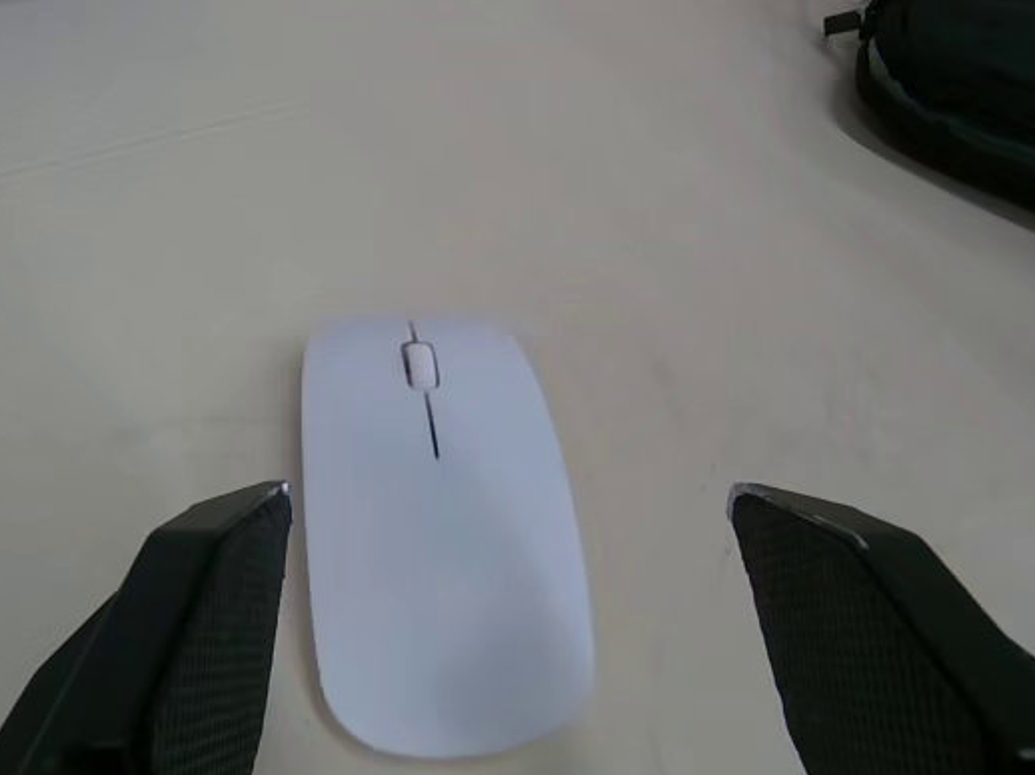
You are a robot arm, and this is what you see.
How wide must the gripper open to fit around the mouse at (440, 520), in m? Return JSON. Answer: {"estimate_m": 0.057}
In this picture, how far from the camera is the mouse at (440, 520), in m? Return JSON. Answer: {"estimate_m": 0.160}
